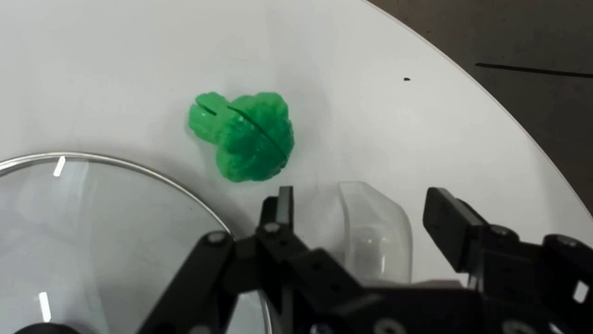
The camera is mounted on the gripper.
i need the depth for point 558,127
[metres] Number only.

0.959

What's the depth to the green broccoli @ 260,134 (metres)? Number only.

0.165

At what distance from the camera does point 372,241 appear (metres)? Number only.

0.207

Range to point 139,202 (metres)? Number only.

0.212

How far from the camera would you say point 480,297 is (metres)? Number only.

0.088

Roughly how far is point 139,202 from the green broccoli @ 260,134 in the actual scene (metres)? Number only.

0.100

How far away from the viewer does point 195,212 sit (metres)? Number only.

0.213

